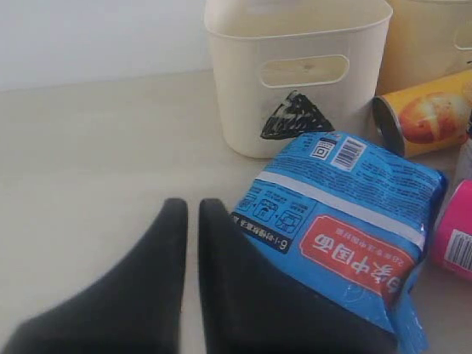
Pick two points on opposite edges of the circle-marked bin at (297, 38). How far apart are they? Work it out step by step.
Real size ~ 15.4 cm
Edge pixels: (214, 74), (383, 46)
Size in the image = sqrt((383 - 214)**2 + (74 - 46)**2) = 171 px
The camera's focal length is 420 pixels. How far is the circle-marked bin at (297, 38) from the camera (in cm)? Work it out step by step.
Distance = focal length * real size / size in the image = 420 * 15.4 / 171 = 37.8 cm
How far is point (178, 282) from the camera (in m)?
0.083
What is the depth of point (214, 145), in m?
0.490
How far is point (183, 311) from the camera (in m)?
0.092
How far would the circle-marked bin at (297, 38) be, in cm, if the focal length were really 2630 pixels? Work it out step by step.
Distance = focal length * real size / size in the image = 2630 * 15.4 / 171 = 236.9 cm
